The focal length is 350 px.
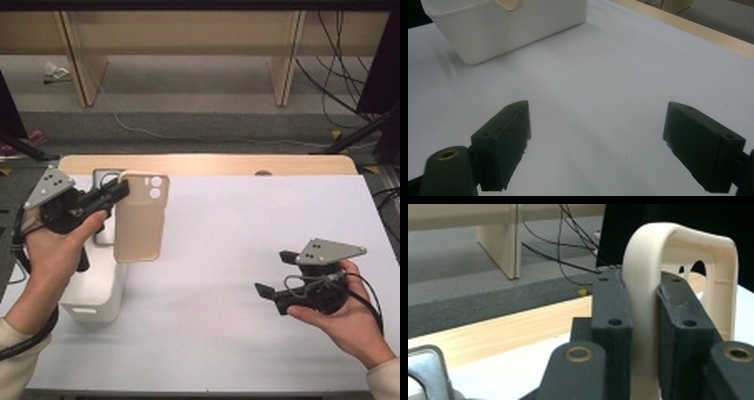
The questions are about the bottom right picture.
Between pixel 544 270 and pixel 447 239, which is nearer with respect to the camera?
pixel 544 270

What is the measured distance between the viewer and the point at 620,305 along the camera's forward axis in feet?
0.292

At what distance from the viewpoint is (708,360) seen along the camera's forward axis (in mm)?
72

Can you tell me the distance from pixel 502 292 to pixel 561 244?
66.8cm

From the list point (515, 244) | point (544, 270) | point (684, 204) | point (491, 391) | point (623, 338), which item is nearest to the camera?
point (623, 338)

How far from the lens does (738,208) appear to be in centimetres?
119.4

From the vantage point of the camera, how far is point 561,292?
72.83 inches

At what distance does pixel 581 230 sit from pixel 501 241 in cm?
44.9

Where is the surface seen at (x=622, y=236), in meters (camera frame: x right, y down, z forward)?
(0.199, -0.311, 1.619)

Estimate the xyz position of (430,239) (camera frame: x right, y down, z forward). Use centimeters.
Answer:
(-94.4, -39.7, 224.4)

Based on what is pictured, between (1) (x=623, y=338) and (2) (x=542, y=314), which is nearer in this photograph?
(1) (x=623, y=338)

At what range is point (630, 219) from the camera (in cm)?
156.1

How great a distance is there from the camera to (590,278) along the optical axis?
2.005m

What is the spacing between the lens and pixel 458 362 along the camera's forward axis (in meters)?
0.446

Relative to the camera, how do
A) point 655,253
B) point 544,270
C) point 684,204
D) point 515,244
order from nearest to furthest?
point 655,253 → point 684,204 → point 515,244 → point 544,270

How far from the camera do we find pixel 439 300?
169.2cm

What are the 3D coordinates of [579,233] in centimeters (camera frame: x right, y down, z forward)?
(-0.6, -40.0, 200.1)

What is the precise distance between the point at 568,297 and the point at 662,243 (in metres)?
1.711

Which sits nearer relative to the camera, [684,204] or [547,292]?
[684,204]

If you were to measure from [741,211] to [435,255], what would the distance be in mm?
1668

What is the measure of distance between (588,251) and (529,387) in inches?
76.13

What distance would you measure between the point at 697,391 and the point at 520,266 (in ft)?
6.570

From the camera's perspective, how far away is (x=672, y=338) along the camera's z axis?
0.259ft
